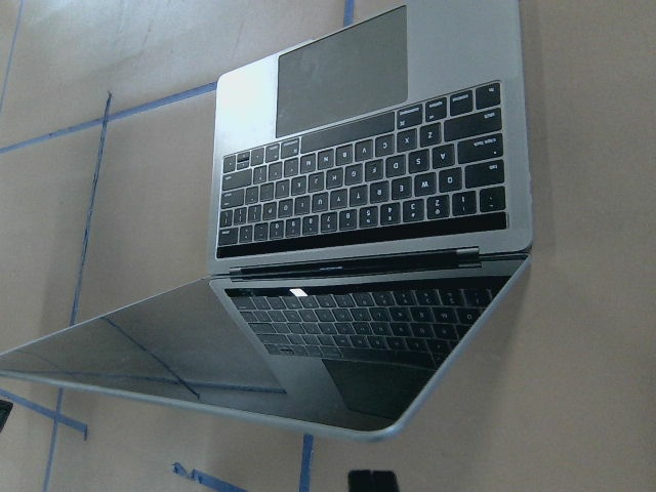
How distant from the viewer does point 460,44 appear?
1.140ft

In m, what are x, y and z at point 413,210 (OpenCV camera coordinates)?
(0.062, -0.025, 0.346)

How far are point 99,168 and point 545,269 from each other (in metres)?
0.574

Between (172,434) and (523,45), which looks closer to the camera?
(523,45)

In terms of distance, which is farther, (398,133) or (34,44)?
(34,44)

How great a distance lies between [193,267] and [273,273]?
12.3 cm

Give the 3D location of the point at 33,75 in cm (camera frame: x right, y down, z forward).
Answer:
(-52.2, -29.8, 83.2)

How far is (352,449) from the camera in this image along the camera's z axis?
35.2 cm

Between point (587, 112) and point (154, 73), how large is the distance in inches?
19.97

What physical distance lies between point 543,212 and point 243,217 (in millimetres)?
263

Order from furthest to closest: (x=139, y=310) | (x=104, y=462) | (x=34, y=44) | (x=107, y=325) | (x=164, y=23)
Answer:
(x=34, y=44)
(x=164, y=23)
(x=104, y=462)
(x=139, y=310)
(x=107, y=325)

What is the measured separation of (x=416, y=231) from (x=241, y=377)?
177 millimetres

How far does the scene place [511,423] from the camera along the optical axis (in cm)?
29.2

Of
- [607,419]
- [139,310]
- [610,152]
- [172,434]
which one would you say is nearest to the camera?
[607,419]

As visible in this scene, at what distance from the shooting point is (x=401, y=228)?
1.146 ft

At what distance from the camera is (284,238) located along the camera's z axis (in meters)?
0.416

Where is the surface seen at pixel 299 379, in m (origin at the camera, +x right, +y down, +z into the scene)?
(-0.012, 0.056, 0.197)

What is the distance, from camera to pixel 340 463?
14.02 inches

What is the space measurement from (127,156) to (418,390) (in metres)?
0.541

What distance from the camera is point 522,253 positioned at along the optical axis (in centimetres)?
30.1

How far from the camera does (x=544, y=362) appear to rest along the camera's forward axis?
28.8 centimetres

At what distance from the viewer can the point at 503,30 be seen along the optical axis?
33.0 centimetres
